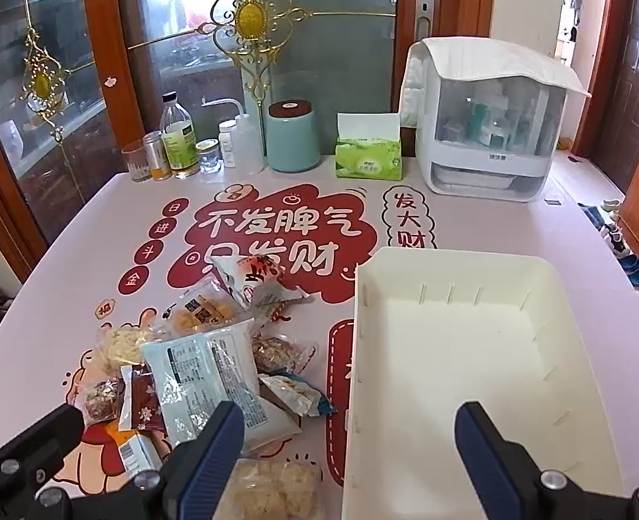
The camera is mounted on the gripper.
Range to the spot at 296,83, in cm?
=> Estimated at 73.2 cm.
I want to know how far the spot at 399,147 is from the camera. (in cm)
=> Maybe 67.6 cm.
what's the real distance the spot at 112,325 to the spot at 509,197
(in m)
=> Best guess: 0.732 m.
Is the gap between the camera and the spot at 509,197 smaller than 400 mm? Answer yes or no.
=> no
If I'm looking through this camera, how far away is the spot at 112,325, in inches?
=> Maybe 18.3 in.
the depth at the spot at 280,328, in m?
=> It's 0.443 m away.
